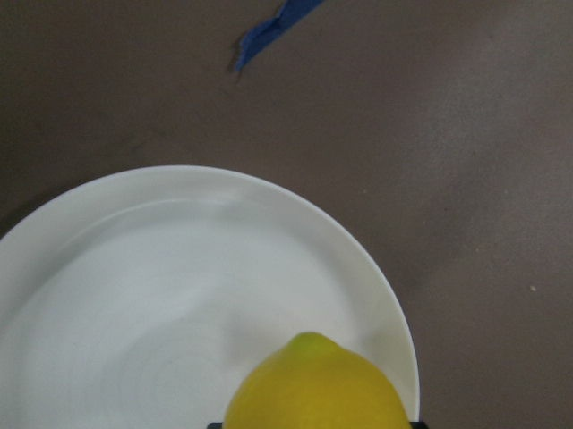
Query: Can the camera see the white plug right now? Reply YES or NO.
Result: NO.
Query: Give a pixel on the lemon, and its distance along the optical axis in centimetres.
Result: (x=312, y=386), 16.1cm
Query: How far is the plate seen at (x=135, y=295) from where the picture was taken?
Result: Approx. 18.8cm.
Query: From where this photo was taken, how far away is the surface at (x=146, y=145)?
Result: Approx. 19.7cm.
